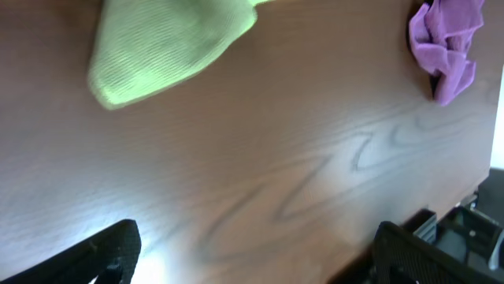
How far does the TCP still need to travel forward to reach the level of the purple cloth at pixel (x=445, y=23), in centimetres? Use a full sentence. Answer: Ignoring sideways offset, the purple cloth at pixel (x=445, y=23) is ahead of the fingertips along the gripper's axis by 33.9 cm.
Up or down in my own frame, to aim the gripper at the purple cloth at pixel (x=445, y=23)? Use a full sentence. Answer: To aim directly at the purple cloth at pixel (x=445, y=23), the end effector must shift, in its own frame, up.
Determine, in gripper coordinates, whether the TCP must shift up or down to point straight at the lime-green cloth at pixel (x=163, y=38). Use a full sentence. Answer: In the end effector's frame, pointing straight at the lime-green cloth at pixel (x=163, y=38) requires the gripper to move up.
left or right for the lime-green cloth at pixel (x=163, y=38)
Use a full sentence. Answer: The lateral correction needed for the lime-green cloth at pixel (x=163, y=38) is to the left.
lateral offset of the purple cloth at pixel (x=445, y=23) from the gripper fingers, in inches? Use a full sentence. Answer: Measured sideways from the fingers, the position of the purple cloth at pixel (x=445, y=23) is 11.0 in right.
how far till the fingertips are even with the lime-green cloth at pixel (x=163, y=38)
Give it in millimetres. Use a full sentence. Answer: The remaining forward travel before the fingers are even with the lime-green cloth at pixel (x=163, y=38) is 118 mm.
